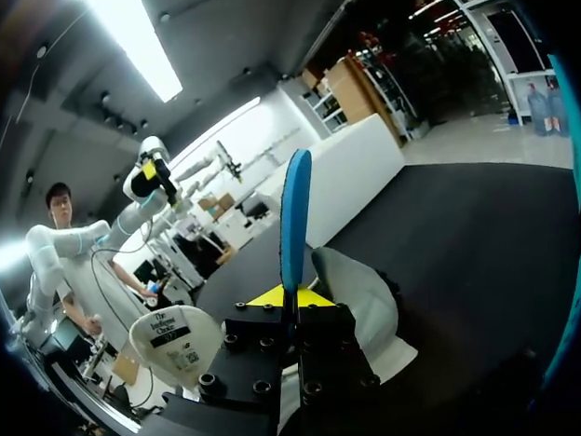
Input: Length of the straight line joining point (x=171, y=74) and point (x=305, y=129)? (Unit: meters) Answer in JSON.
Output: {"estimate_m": 3.62}
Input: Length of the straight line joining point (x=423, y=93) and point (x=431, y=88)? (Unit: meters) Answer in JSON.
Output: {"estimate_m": 0.43}
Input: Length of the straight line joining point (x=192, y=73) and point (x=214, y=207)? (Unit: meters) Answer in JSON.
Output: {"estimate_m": 2.90}
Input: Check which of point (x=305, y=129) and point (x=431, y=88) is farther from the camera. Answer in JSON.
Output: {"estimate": "point (x=305, y=129)"}
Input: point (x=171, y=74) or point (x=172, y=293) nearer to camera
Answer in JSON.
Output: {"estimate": "point (x=171, y=74)"}
